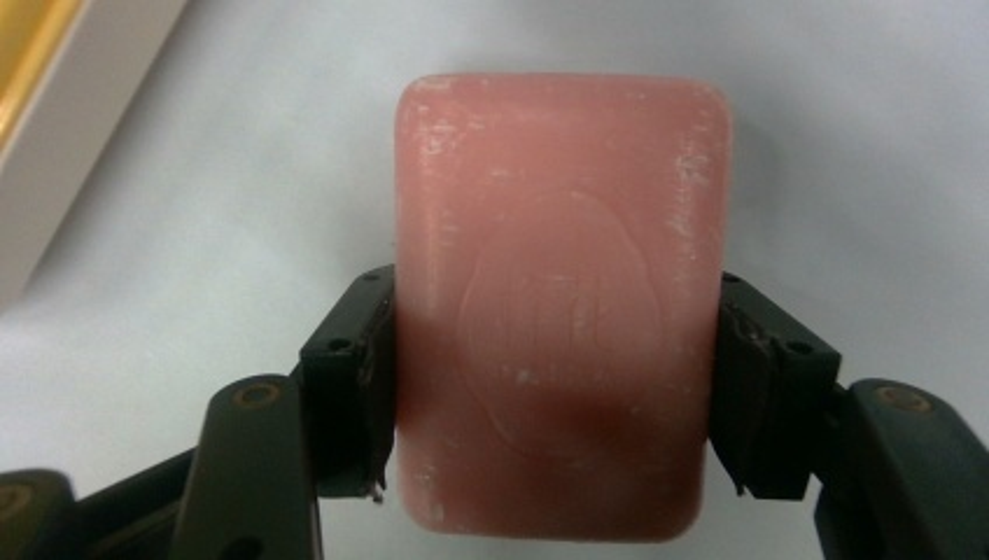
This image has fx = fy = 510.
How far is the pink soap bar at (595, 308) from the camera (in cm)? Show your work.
Physical span ≈ 4.6 cm
Opposite edges: (397, 308), (717, 308)
Span in the image = 717 - 397 = 320 px
Distance = focal length · physical span / span in the image = 510 · 4.6 / 320 = 7.3 cm
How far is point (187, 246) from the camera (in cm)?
10.9
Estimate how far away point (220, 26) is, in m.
0.10
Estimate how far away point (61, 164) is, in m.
0.09
